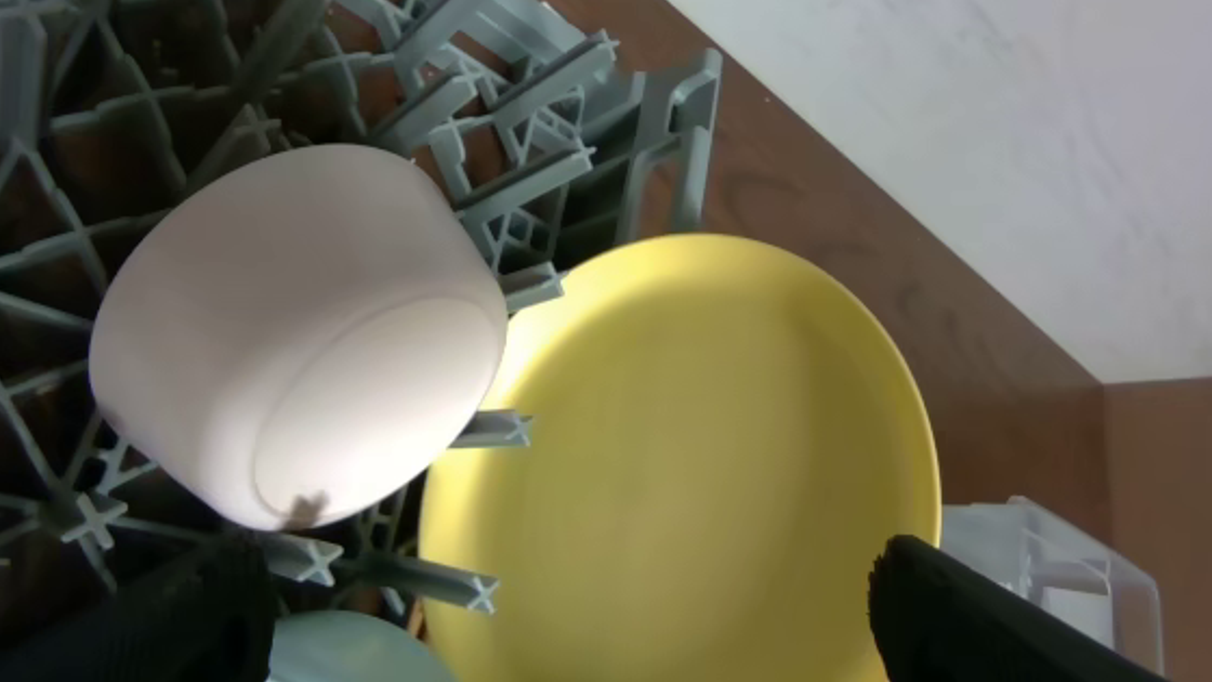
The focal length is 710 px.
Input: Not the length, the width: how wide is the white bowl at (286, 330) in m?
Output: 0.101 m
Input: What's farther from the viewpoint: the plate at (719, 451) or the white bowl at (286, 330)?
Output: the plate
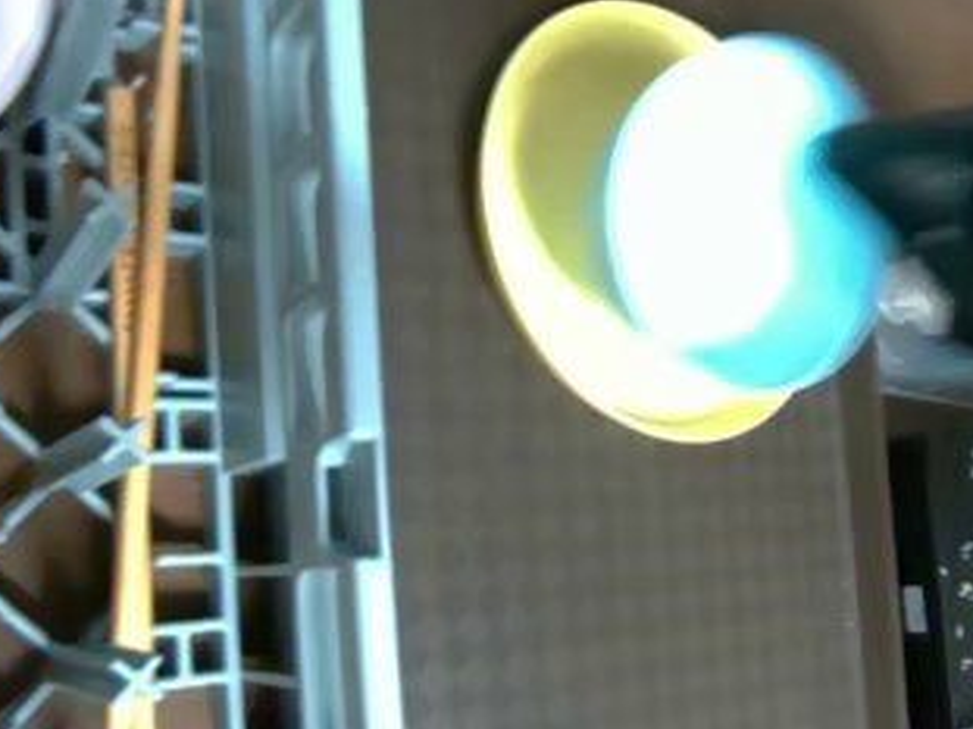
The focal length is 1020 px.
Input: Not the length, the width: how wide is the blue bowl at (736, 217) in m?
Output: 0.095 m
